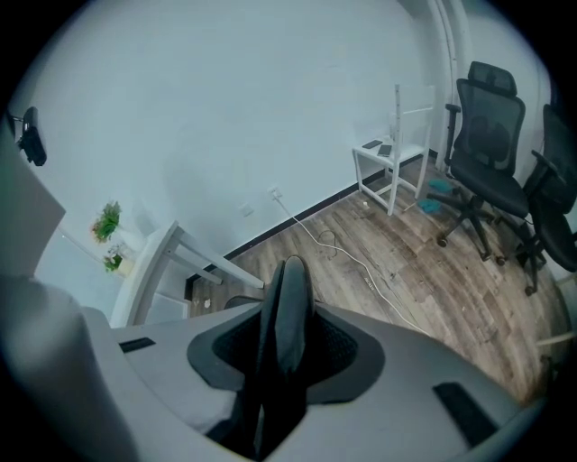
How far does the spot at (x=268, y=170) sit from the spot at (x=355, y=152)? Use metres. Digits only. 0.689
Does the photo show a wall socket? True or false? true
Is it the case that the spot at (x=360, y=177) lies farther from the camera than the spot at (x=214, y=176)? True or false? true
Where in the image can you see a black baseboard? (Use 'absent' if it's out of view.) (x=298, y=217)
